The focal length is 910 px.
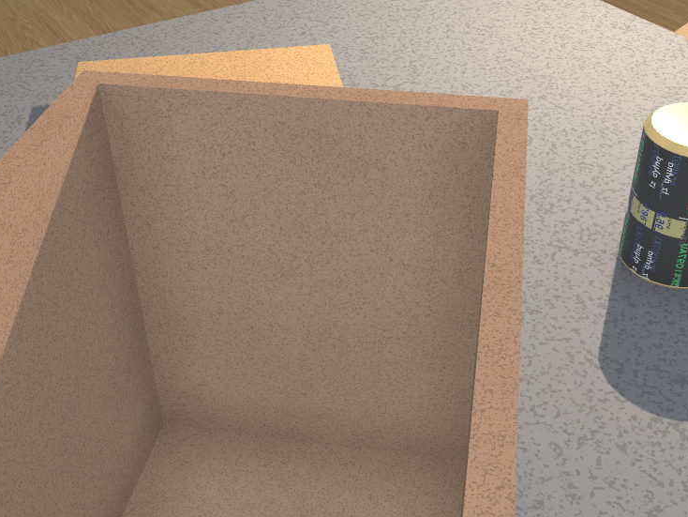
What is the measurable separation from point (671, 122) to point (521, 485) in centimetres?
26.3

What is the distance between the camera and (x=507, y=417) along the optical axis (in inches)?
9.39

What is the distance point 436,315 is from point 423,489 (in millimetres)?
106

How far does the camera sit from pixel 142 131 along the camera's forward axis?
41.4 cm

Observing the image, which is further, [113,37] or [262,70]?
[113,37]

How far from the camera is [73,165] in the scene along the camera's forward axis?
1.270 ft

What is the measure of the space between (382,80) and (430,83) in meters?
0.048

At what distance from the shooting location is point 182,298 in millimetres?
471

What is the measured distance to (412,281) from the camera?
1.437 feet

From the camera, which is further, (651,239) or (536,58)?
(536,58)

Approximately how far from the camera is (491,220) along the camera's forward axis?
1.024 ft

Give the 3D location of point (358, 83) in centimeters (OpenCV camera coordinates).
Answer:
(1.4, -17.2, 89.8)

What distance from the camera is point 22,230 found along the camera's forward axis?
35.0cm

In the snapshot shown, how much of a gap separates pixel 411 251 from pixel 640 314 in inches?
9.87

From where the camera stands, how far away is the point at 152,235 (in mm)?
449

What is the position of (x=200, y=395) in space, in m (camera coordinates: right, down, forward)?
(-0.081, 0.077, 0.512)

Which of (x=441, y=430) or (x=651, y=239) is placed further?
(x=651, y=239)
